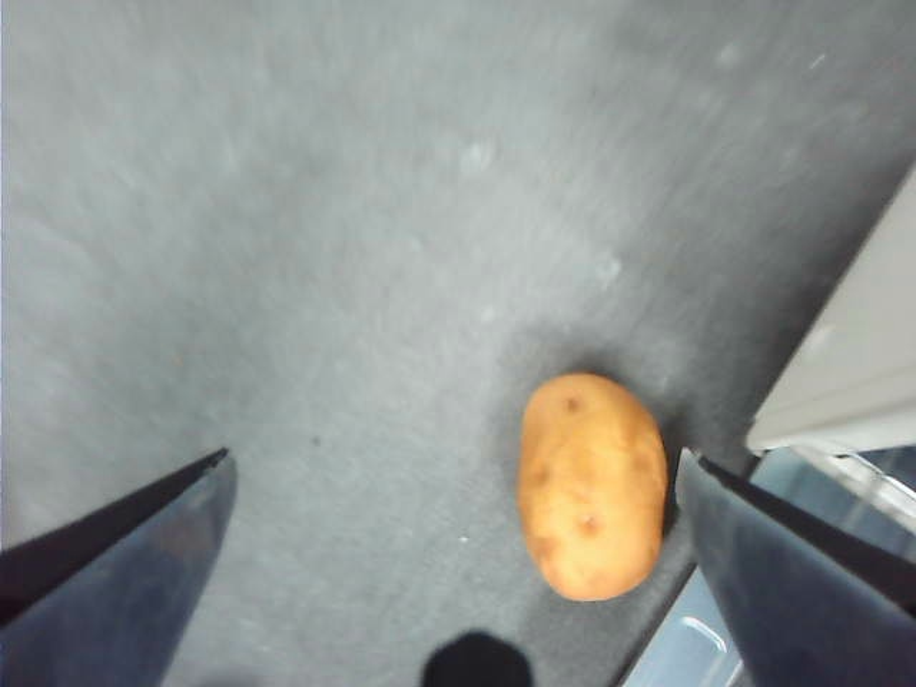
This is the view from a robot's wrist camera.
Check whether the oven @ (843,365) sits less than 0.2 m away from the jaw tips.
yep
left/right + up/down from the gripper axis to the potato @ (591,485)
You'd move 5 cm right and 7 cm down.
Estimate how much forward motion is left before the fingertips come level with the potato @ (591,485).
Roughly 10 cm.
